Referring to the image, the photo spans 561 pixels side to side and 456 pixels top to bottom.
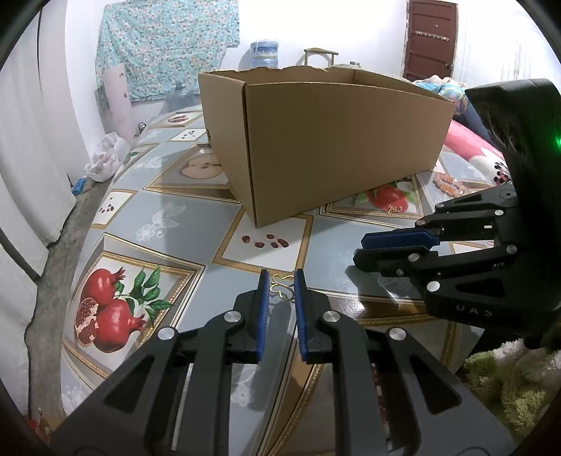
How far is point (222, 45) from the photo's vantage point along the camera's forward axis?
1.38 metres

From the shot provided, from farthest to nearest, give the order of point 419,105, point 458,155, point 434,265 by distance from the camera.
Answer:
point 458,155 > point 419,105 > point 434,265

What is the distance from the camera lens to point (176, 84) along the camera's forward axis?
4.797 ft

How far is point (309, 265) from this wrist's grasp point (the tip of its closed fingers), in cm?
3.3

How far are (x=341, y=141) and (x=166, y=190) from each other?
195 mm

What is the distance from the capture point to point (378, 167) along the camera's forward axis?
7.86 inches

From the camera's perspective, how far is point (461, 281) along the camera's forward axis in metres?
0.07

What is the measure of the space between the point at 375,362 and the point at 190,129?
17.08 inches

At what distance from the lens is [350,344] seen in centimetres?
6.0

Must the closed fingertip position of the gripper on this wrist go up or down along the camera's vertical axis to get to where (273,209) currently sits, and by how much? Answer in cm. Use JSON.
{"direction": "up", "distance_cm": 4.6}

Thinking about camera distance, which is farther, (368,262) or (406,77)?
(406,77)

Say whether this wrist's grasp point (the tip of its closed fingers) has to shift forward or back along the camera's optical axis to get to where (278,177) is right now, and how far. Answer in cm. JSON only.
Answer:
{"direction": "forward", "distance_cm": 2.3}

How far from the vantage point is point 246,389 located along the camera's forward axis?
0.310ft

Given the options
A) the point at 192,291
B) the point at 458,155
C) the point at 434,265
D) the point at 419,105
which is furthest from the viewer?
the point at 458,155

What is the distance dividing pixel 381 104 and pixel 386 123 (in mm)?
24

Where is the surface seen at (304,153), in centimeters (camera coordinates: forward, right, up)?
(14.8, 1.6, 5.0)

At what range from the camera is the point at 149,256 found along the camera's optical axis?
0.16 metres

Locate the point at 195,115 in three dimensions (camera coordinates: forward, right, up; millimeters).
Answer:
(441, -208, 260)

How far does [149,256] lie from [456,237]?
23.4cm

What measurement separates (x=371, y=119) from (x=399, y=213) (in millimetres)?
100

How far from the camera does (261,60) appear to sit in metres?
1.48

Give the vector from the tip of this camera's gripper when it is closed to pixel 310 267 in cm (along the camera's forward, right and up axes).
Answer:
(2.5, 2.1, 0.3)

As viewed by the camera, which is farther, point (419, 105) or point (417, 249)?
point (419, 105)

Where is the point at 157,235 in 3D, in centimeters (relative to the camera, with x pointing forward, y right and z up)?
(17.5, -11.4, -1.0)

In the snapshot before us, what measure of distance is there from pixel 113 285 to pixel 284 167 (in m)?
0.17

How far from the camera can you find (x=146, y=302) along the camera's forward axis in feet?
0.42

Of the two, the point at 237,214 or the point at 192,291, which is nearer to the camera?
the point at 192,291
